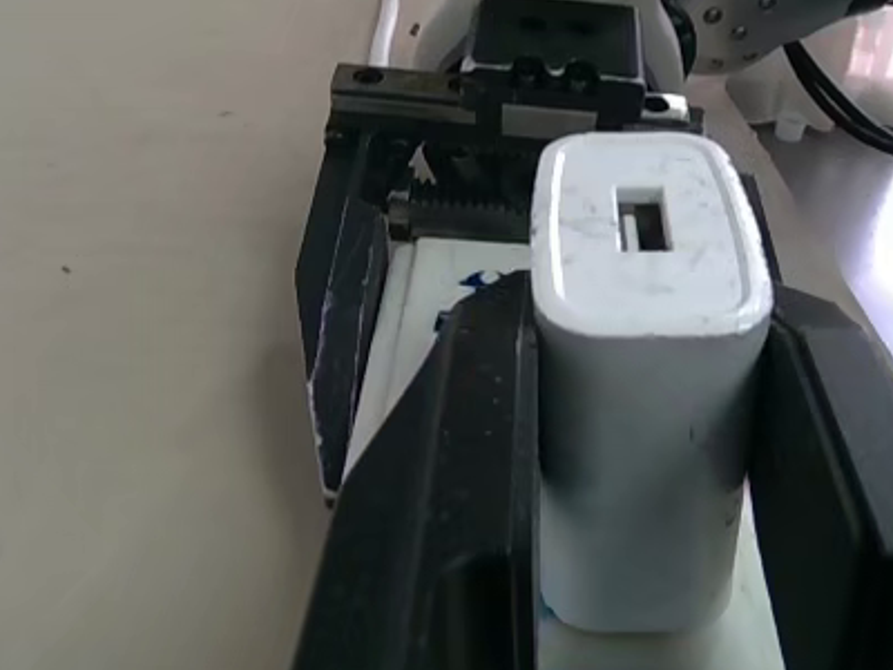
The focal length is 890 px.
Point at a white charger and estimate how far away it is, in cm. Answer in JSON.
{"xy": [648, 367], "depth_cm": 8.1}
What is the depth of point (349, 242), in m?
0.165
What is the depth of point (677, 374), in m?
0.081
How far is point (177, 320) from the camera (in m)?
0.207
